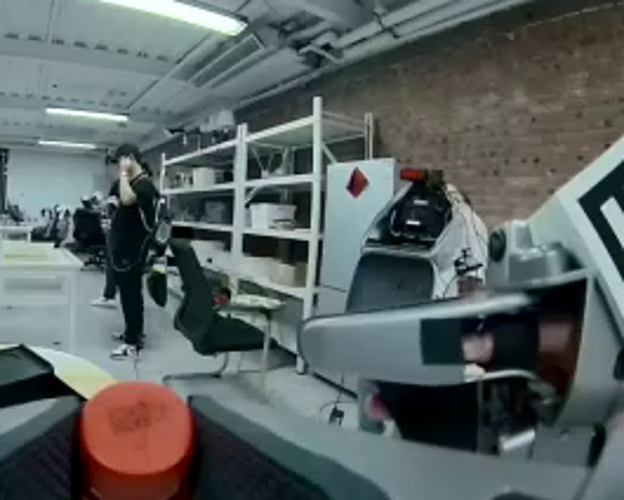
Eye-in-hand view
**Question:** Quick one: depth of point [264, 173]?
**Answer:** Approximately 321.0 centimetres.

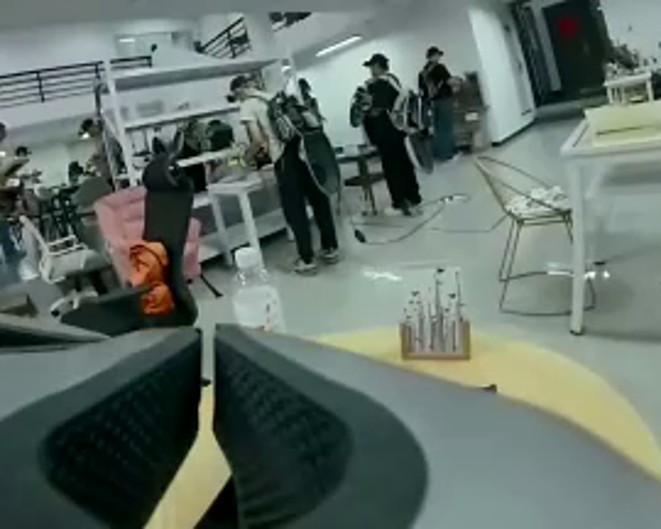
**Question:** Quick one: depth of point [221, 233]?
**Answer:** Approximately 316.6 centimetres.

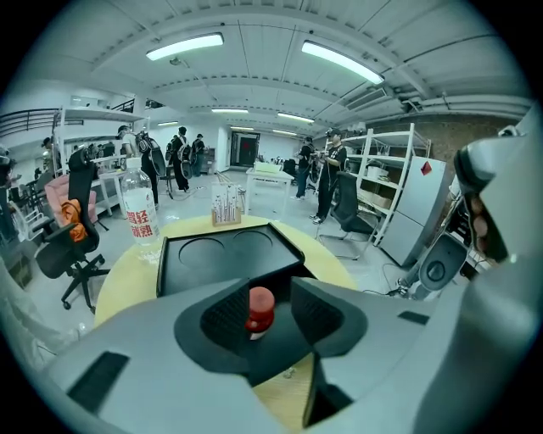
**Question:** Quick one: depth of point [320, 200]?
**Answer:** Approximately 224.8 centimetres.

